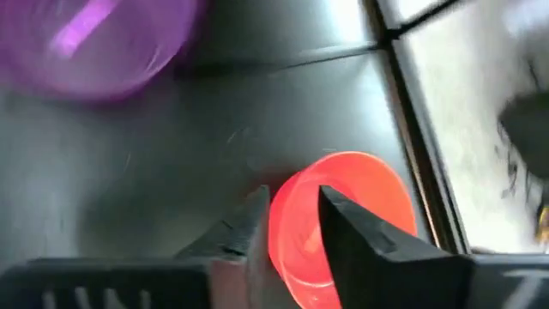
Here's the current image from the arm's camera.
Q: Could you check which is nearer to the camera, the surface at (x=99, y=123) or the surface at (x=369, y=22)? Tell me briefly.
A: The nearer one is the surface at (x=99, y=123).
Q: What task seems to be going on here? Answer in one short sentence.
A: The gripper seems to be reaching for or handling the red container.
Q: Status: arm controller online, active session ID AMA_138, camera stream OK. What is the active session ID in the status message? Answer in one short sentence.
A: The active session ID is AMA_138.
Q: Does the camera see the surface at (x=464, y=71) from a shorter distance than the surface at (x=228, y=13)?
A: Nope.
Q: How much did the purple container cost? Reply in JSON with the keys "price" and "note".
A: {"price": null, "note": "The photo doesn't show what it cost, so I can't tell."}
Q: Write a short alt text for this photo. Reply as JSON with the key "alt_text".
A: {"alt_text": "Wrist camera view of a dark gripper over a round, open container on a dark tabletop, with another container in the corner."}
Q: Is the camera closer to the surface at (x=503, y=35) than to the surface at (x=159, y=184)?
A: Nope.
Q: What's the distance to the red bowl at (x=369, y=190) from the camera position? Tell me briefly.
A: I'd estimate 217 mm.
